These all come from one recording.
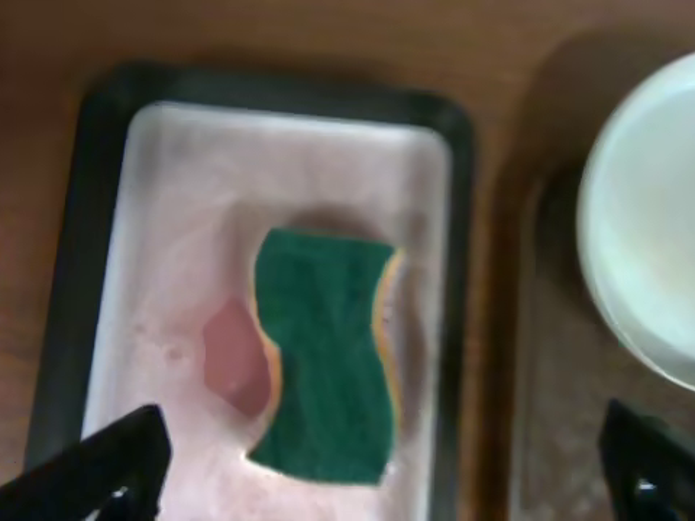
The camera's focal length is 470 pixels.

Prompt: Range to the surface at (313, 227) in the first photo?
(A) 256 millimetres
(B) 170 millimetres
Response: (A)

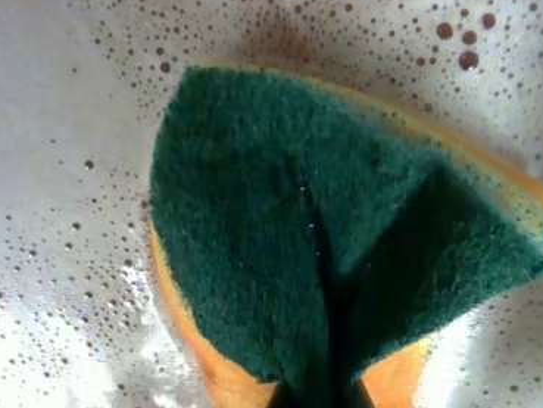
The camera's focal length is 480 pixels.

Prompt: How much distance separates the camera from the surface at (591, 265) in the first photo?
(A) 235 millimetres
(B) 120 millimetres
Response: (A)

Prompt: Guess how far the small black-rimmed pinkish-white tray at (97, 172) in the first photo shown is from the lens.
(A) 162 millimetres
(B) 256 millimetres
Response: (B)

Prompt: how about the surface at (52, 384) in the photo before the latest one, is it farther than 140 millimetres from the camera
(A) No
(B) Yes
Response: (B)

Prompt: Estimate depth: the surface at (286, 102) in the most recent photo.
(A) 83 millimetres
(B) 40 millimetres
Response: (A)

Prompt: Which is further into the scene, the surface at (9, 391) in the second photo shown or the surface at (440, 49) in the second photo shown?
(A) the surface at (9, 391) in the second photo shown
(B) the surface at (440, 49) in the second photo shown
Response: (A)

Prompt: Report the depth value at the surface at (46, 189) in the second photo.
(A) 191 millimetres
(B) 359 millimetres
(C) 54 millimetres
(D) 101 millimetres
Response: (D)

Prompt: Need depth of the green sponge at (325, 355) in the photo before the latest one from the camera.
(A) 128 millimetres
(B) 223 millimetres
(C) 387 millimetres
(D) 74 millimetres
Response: (B)

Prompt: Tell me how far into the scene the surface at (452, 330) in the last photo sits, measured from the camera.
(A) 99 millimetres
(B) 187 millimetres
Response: (A)

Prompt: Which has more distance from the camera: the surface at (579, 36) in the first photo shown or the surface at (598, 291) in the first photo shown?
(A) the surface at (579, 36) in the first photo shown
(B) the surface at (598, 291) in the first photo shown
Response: (A)

